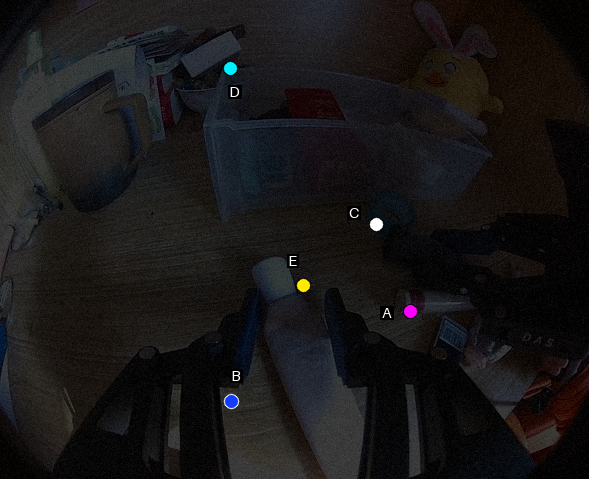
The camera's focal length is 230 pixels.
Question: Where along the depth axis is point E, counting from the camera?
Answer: 137 mm

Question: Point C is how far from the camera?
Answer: 165 mm

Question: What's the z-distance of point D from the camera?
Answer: 187 mm

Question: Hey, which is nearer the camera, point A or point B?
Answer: Point B

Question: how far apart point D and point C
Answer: 219 mm

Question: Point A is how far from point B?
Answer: 115 mm

